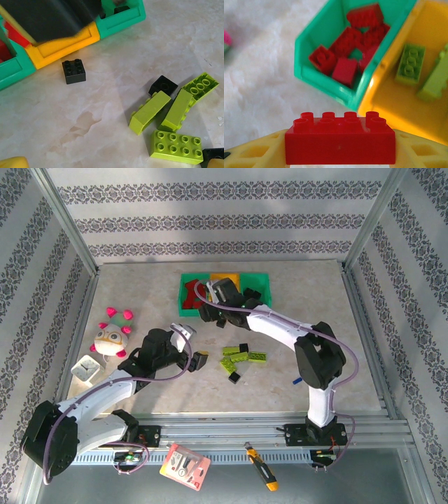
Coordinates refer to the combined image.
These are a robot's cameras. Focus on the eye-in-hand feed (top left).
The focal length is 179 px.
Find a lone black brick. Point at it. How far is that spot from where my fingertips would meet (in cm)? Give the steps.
Where the fingertips would meet: at (117, 167), depth ≈ 9.4 cm
Lone black brick: at (74, 72), depth ≈ 27.6 cm
Forward = object depth − fingertip depth = 27.6 − 9.4 = 18.2 cm
Right of the fingertips ≈ -6.5 cm
Down from the fingertips ≈ -8.1 cm
Distance = √(forward² + right² + down²) = √(18.2² + (-6.5)² + (-8.1)²) = 21.0 cm
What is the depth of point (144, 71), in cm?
31.9
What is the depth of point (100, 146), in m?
0.235
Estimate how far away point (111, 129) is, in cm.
25.1
